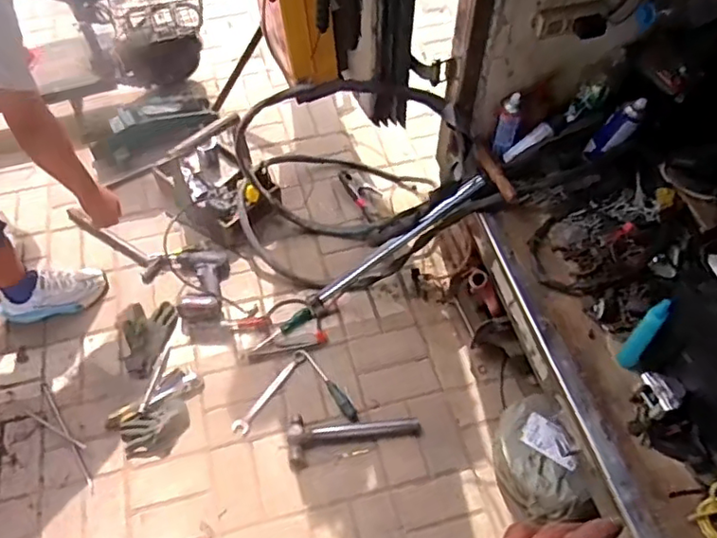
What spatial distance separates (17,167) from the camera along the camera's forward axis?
187.8cm

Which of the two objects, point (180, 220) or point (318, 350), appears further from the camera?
point (180, 220)

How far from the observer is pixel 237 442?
56.17 inches

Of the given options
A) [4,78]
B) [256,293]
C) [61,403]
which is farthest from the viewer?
[256,293]

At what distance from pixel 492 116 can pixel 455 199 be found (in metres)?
0.216

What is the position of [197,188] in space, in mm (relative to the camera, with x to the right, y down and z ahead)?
(-489, -246, 1798)

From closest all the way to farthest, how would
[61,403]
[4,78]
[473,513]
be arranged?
[4,78], [473,513], [61,403]

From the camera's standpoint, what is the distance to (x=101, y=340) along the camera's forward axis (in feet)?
5.157

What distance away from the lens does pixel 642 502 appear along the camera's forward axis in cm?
107.2

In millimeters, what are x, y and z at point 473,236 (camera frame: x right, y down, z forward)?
(289, -83, 1531)

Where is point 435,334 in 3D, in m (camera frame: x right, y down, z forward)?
(0.203, 0.175, 1.603)

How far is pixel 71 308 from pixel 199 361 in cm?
39.3

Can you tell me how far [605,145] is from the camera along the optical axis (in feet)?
4.646

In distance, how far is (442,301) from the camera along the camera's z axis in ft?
5.451

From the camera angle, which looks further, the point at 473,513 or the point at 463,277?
the point at 463,277

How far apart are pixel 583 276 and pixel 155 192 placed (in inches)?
49.28

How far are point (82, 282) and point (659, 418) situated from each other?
4.617 ft

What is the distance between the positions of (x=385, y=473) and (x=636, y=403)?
56.7cm

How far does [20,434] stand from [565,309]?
51.70 inches

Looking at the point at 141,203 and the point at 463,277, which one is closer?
the point at 463,277

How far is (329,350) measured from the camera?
157.0cm

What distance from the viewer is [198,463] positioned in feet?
4.616

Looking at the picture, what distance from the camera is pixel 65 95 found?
6.257 ft
